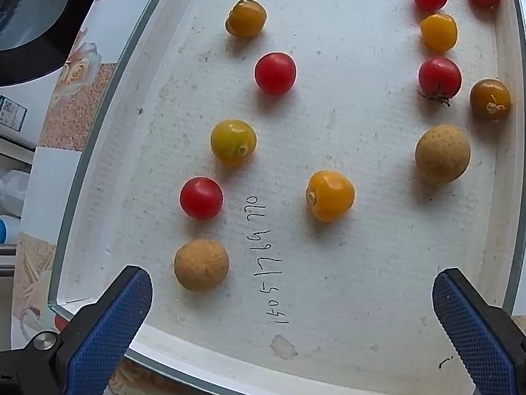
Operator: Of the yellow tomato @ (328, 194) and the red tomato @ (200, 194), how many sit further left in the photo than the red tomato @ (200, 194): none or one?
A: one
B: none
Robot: B
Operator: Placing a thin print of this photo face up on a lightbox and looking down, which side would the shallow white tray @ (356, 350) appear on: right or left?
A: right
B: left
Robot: A
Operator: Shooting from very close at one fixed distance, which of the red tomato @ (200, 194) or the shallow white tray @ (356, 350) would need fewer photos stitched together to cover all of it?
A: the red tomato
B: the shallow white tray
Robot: A
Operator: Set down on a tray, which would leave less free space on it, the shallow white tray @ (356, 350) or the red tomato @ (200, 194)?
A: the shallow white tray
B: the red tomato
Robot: A
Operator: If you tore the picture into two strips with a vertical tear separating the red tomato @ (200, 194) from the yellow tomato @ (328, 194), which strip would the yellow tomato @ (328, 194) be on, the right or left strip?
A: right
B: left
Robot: A
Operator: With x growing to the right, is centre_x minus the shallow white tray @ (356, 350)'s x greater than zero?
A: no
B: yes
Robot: A
